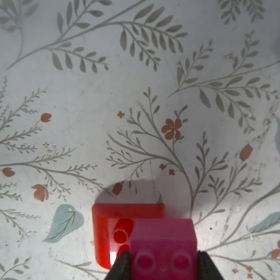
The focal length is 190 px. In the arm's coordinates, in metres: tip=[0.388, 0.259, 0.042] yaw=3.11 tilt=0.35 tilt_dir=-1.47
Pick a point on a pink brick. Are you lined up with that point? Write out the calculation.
Pink brick: pixel (163, 237)
Spot straight below the gripper: (167, 262)
Error right in the image ≈ -0.002 m
Error up in the image ≈ 0.016 m
Image right, in the arm's axes = (cos(yaw), sin(yaw)) = (cos(3.11), sin(3.11)) = (-1.000, 0.032)
Image up, in the arm's axes = (-sin(yaw), cos(yaw)) = (-0.032, -1.000)
Move = error right × image right + error up × image up = -0.002 × (-1.000, 0.032) + 0.016 × (-0.032, -1.000) = (0.001, -0.016) m
New position = tip + move = (0.388, 0.259) + (0.001, -0.016) = (0.389, 0.243) m
Length of the move = √(0.001² + (-0.016)²) = 0.016 m
Lined up (within 0.02 m)? 0.016 < 0.02, so yes
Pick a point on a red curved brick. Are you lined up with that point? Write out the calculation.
Red curved brick: pixel (106, 232)
Spot straight below the gripper: (167, 262)
Error right in the image ≈ -0.038 m
Error up in the image ≈ 0.004 m
Image right, in the arm's axes = (cos(yaw), sin(yaw)) = (cos(3.11), sin(3.11)) = (-1.000, 0.032)
Image up, in the arm's axes = (-sin(yaw), cos(yaw)) = (-0.032, -1.000)
Move = error right × image right + error up × image up = -0.038 × (-1.000, 0.032) + 0.004 × (-0.032, -1.000) = (0.038, -0.005) m
New position = tip + move = (0.388, 0.259) + (0.038, -0.005) = (0.426, 0.254) m
Length of the move = √(0.038² + (-0.005)²) = 0.038 m
Lined up (within 0.02 m)? 0.038 ≥ 0.02, so no
